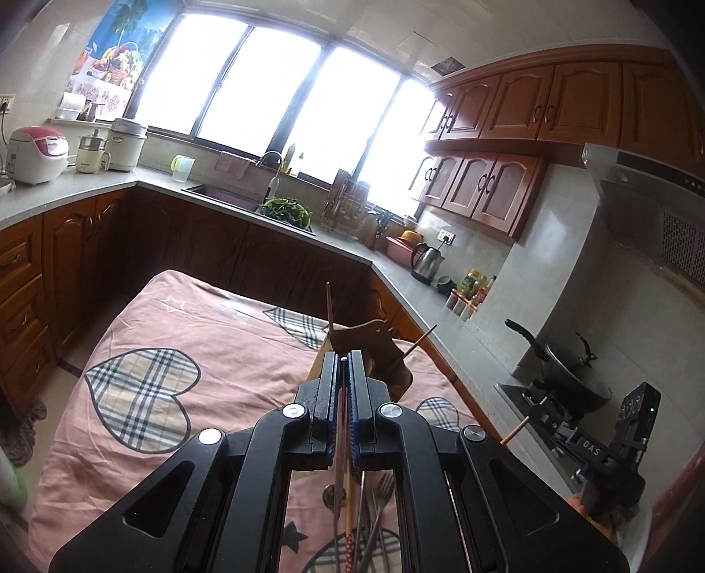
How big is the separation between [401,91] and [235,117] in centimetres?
135.6

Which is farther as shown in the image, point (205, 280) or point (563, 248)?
point (205, 280)

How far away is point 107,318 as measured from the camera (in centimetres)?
104.1

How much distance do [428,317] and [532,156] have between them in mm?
900

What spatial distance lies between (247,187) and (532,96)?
179.5 cm

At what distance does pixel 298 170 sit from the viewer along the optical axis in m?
1.837

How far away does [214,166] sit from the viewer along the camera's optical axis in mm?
1597

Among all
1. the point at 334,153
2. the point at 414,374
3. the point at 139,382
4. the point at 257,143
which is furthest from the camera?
the point at 334,153

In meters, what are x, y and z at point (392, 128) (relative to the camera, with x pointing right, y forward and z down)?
(0.440, 1.932, -1.322)

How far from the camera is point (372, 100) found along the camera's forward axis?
180.1 centimetres

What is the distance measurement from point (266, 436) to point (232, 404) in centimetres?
35.7

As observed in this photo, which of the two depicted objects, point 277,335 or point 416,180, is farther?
point 416,180

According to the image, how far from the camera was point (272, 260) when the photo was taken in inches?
56.17

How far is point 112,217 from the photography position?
95.4 centimetres

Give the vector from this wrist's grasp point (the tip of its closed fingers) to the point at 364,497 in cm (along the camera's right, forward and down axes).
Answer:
(3.6, 17.2, 26.1)

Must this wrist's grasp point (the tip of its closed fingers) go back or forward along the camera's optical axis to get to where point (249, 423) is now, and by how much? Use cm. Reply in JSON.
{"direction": "forward", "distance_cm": 21.9}

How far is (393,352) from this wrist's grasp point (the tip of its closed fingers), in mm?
338

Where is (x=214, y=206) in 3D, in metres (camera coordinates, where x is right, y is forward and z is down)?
(-0.631, 1.230, -0.420)

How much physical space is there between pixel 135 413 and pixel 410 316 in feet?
3.205

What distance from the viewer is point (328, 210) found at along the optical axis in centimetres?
172.6

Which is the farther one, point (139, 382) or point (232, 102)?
point (232, 102)

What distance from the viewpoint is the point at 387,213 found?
1.819m

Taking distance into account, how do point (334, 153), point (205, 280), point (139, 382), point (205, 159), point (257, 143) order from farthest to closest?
1. point (334, 153)
2. point (257, 143)
3. point (205, 159)
4. point (205, 280)
5. point (139, 382)

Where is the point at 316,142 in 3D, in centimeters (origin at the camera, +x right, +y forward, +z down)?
(-17.4, 186.8, -112.3)

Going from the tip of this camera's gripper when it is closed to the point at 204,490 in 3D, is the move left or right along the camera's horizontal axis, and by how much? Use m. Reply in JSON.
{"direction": "left", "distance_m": 0.031}

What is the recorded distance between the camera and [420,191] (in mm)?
1794

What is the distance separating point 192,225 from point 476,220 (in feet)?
4.753
